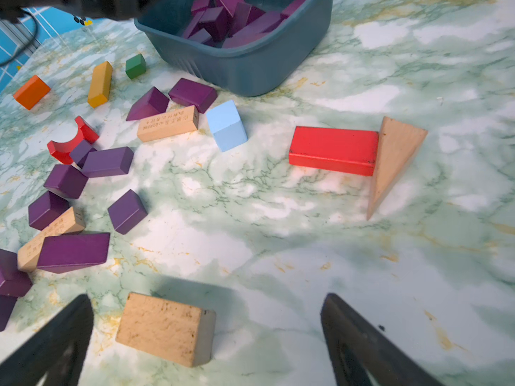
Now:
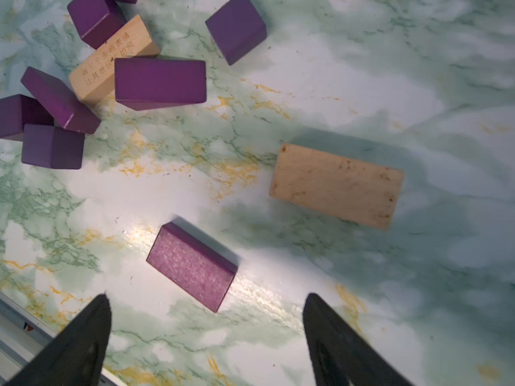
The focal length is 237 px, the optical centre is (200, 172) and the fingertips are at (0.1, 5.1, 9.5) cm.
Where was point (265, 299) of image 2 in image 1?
out of view
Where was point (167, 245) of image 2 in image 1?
out of view
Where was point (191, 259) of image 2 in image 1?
out of view
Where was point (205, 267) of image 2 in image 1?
out of view
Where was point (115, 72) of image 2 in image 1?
[42, 246]
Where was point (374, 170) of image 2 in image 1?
[182, 309]
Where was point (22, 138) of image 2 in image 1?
out of view
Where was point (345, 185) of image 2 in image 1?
[164, 325]
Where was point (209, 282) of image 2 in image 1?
out of view
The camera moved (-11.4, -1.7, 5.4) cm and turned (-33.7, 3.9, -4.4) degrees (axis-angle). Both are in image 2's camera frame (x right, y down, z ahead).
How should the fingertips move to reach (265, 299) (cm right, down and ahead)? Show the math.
In image 1: out of view, so can't triangulate
Depth: about 16.1 cm
Right of the camera: about 4.4 cm
Down from the camera: about 8.1 cm
Offset = (right, down, depth) - fingertips = (4.4, 8.1, 16.1) - (0.1, 5.1, 9.5) = (4.3, 3.0, 6.6) cm
Would closing now pinch that exact spot? no
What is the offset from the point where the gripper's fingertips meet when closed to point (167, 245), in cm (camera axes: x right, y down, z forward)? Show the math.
In image 1: out of view, so can't triangulate
Depth: about 16.7 cm
Right of the camera: about -2.3 cm
Down from the camera: about 4.8 cm
Offset = (right, down, depth) - fingertips = (-2.3, 4.8, 16.7) - (0.1, 5.1, 9.5) = (-2.4, -0.3, 7.2) cm
Would closing now pinch that exact spot? no
